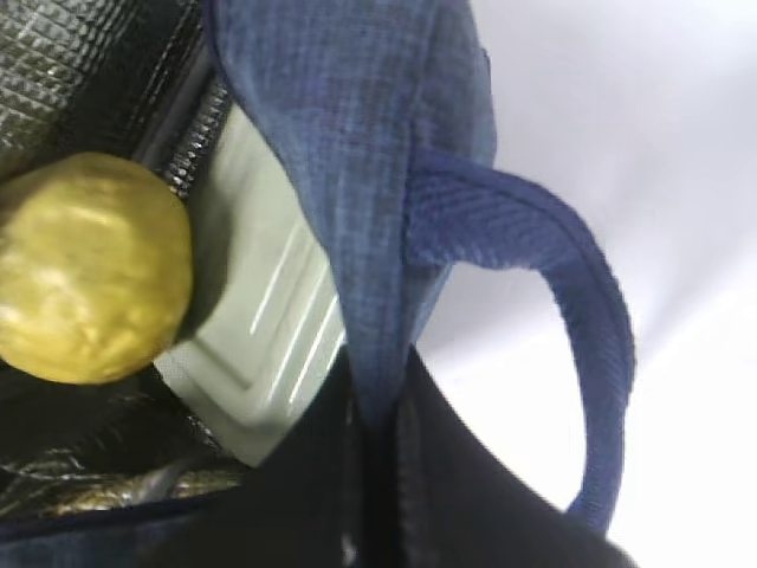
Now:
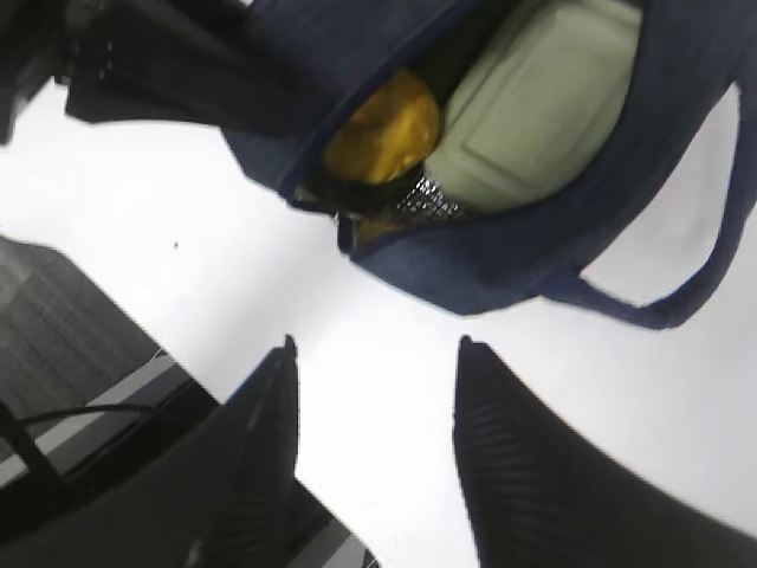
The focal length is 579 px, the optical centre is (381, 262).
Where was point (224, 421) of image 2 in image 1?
on the gripper
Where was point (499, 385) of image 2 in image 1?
on the gripper
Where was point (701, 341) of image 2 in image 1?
out of view
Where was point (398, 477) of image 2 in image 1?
out of view
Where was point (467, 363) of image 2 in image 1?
on the gripper
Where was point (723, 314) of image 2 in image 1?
out of view
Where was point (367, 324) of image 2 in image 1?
out of view
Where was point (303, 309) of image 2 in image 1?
out of view
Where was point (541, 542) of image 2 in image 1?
on the gripper
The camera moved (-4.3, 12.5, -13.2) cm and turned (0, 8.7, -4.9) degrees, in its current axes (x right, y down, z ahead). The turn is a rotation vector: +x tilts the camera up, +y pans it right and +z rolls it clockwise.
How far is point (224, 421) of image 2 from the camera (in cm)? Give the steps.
In image 1: it moves with the camera, so can't triangulate
Depth by eye ≈ 8.7 cm
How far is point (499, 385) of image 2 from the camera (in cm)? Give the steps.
In image 1: it moves with the camera, so can't triangulate
Depth by eye ≈ 9.8 cm
